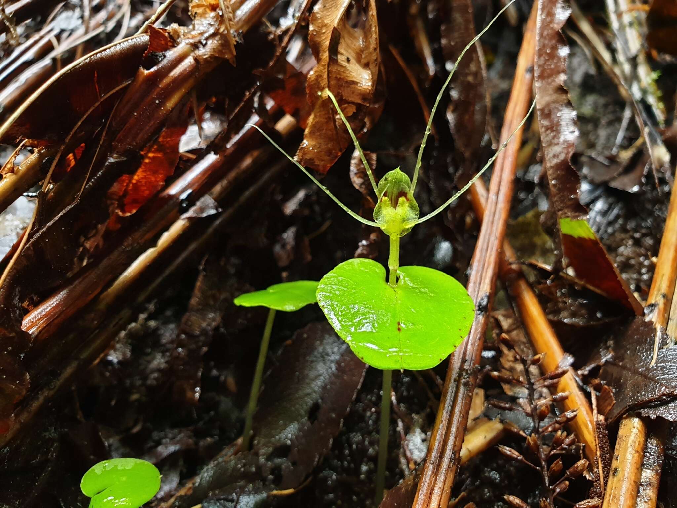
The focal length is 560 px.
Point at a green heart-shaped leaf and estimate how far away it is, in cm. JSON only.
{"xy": [397, 313], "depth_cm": 8.2}
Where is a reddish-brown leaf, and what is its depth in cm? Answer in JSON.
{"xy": [150, 167], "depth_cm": 11.3}
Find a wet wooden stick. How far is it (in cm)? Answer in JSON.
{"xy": [541, 334], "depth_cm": 10.8}
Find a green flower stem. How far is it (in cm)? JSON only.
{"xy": [257, 379], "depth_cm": 11.9}
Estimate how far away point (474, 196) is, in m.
0.123
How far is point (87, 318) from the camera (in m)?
0.108
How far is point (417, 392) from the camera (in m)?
0.122
